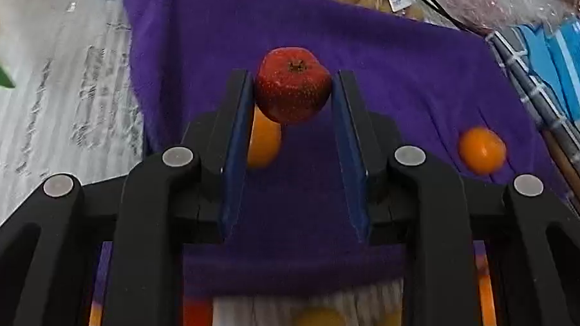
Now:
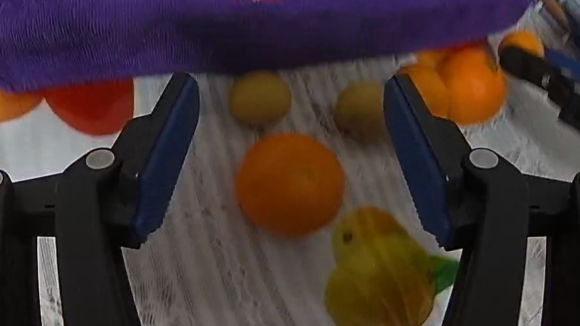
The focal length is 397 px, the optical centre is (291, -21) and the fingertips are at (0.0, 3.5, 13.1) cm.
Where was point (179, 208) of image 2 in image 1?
out of view
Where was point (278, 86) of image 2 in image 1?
[334, 319]
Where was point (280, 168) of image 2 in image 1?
out of view
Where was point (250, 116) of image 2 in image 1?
out of view
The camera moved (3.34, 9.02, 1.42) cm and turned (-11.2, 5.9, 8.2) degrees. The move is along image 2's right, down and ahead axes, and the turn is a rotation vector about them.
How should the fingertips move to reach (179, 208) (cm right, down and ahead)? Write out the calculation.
Same point in image 1: out of view, so can't triangulate
Depth ≈ 12.6 cm
Right of the camera ≈ -4.1 cm
Down from the camera ≈ 8.5 cm
Offset = (right, down, depth) - fingertips = (-4.1, 8.5, 12.6) - (0.0, 3.5, 13.1) = (-4.1, 5.0, -0.5) cm
If I closed now, would that point be between the fingertips? no
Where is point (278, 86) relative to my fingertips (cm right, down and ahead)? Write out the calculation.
Same point in image 1: (334, 319)
Lens distortion: too large to triangulate
Depth ≈ 16.0 cm
Right of the camera = (x - centre x) · depth / focal length = (278 - 291) · 16.0 / 397 = -0.5 cm
Down from the camera = (y - centre y) · depth / focal length = (86 - (-21)) · 16.0 / 397 = 4.3 cm
Offset = (right, down, depth) - fingertips = (-0.5, 4.3, 16.0) - (0.0, 3.5, 13.1) = (-0.5, 0.8, 2.9) cm
If I closed now, would that point be between the fingertips? no
